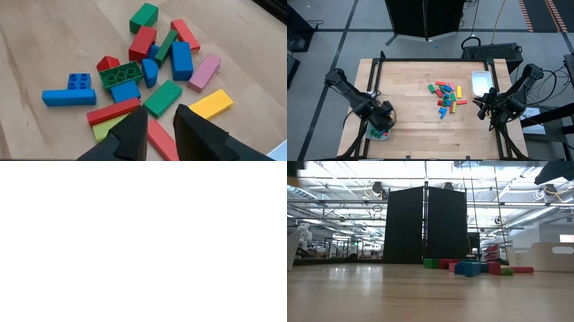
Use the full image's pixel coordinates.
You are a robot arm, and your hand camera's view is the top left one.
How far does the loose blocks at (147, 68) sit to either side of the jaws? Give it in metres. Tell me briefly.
Roughly 0.002 metres to the left for the loose blocks at (147, 68).
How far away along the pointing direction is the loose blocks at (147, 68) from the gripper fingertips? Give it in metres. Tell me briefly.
That'd be 0.237 metres.
